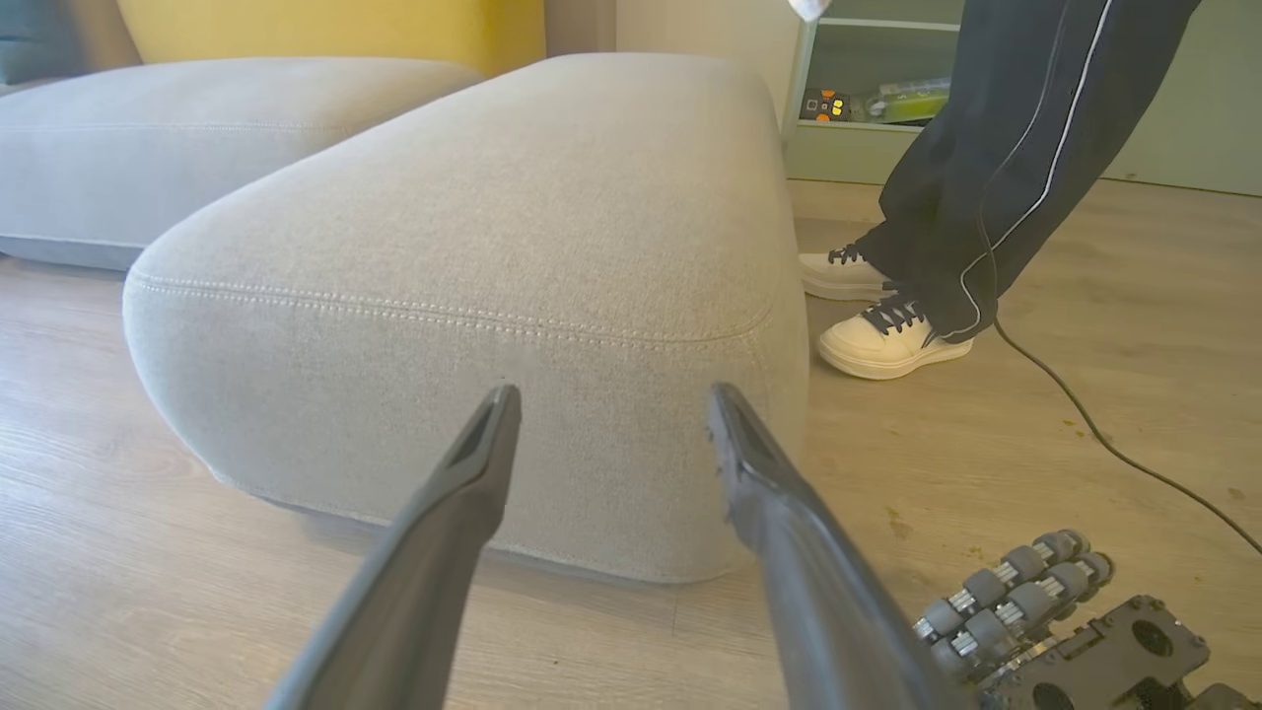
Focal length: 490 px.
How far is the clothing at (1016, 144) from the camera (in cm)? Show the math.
True size ≈ 19.9 cm
Opposite edges: (941, 110), (1095, 180)
Apparent size = √((1095 - 941)² + (180 - 110)²) = 169 px
Distance from the camera = focal length · true size / apparent size = 490 · 19.9 / 169 = 57.7 cm
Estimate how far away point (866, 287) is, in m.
0.904
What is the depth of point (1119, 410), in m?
0.702
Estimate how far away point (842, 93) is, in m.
1.371
